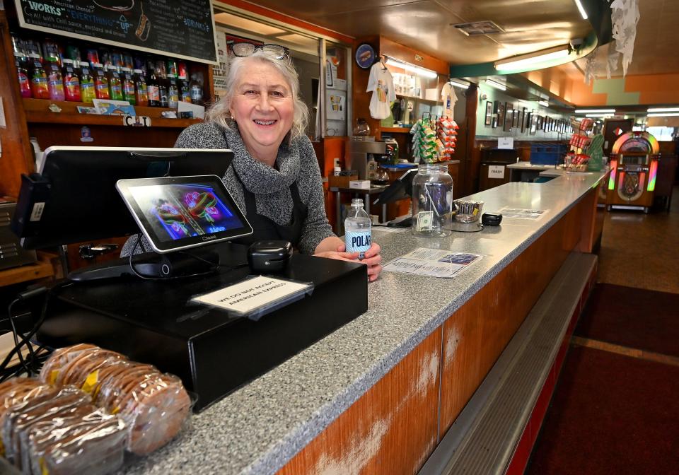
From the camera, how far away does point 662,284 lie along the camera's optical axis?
439 cm

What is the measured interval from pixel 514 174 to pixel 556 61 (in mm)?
1797

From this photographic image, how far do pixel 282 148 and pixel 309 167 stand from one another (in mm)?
139

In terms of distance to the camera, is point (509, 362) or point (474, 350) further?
point (509, 362)

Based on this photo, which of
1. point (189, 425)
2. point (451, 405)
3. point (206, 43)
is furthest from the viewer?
point (206, 43)

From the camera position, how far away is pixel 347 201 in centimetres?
566

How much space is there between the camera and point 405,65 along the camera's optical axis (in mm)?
6699

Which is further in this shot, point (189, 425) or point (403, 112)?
point (403, 112)

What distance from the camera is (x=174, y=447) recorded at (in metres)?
0.56

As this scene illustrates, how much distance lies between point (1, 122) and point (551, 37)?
624 centimetres

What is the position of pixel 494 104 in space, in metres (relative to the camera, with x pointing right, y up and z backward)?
(3.53, 3.05, -9.99)

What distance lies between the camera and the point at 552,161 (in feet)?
21.9

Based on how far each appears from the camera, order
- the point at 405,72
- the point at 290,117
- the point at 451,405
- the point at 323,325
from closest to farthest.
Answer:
the point at 323,325 < the point at 451,405 < the point at 290,117 < the point at 405,72

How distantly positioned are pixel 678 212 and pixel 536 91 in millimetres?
4249

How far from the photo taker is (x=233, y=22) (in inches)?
173

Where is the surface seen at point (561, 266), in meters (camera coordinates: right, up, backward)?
(1.76, -0.23, -3.46)

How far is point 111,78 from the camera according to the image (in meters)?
2.96

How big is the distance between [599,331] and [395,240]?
2.43m

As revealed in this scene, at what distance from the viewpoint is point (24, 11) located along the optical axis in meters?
2.45

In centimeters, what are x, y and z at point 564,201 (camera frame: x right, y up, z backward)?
(152, 25, -296)

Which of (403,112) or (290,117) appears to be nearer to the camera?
(290,117)

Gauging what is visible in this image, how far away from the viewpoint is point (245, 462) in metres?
0.53

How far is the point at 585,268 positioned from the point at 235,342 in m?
3.54
